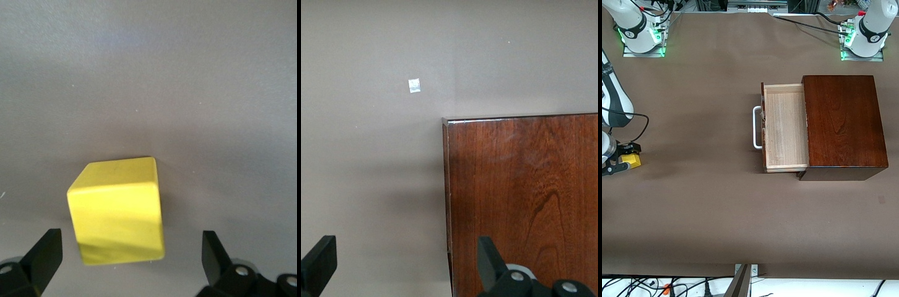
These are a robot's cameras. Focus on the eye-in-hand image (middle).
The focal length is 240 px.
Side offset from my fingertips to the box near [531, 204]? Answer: Best guess: 17.6 cm to the right.
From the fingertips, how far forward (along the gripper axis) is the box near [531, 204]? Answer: About 19.7 cm.
